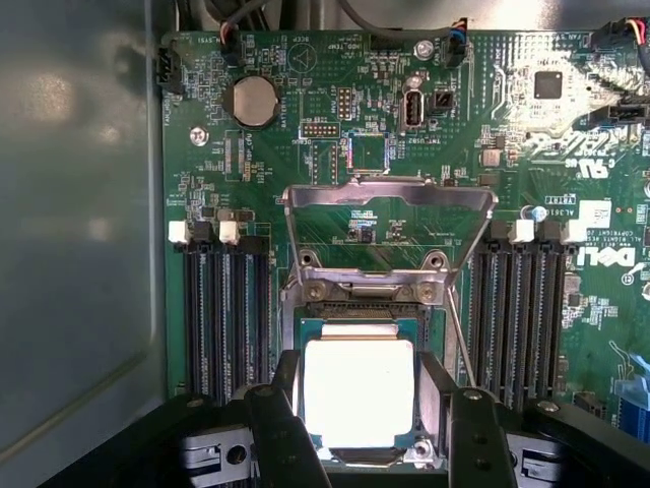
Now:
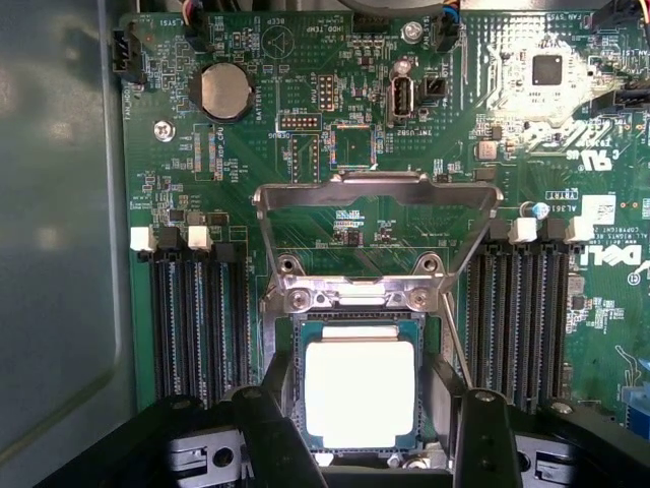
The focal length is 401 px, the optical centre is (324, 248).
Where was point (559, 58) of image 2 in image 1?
[559, 74]
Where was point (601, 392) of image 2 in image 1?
[595, 385]
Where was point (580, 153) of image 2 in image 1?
[578, 161]
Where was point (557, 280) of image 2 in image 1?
[554, 278]
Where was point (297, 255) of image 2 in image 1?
[315, 250]
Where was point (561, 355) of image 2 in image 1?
[557, 348]
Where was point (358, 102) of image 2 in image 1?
[373, 112]
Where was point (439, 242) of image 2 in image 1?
[445, 241]
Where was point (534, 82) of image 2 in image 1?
[536, 96]
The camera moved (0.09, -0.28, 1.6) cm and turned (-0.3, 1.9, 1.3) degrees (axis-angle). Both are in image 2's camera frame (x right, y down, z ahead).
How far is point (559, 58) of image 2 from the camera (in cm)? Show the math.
Same point in image 1: (559, 74)
Lens distortion: small
Corrected for the turn = (559, 74) rotated by (0.3, -1.9, -1.3) degrees = (538, 70)
Parallax in x = 538 − 559 = -21 px
Pixels from centre = 538 − 324 = 214 px
Depth = (focal length × move right − pixels from centre × move ahead) ÷ parallax = (401 × 0.09 − 214 × 1.6) ÷ (-21) = (36.09 − 342.4) ÷ (-21) = -306.31 ÷ (-21) = 14.6 cm
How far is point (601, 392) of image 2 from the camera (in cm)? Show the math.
Same point in image 1: (595, 385)
Lens distortion: small
Corrected for the turn = (595, 385) rotated by (0.3, -1.9, -1.3) degrees = (579, 374)
Parallax in x = 579 − 601 = -22 px
Pixels from centre = 579 − 324 = 255 px
Depth = (focal length × move right − pixels from centre × move ahead) ÷ parallax = (401 × 0.09 − 255 × 1.6) ÷ (-22) = (36.09 − 408) ÷ (-22) = -371.91 ÷ (-22) = 16.9 cm
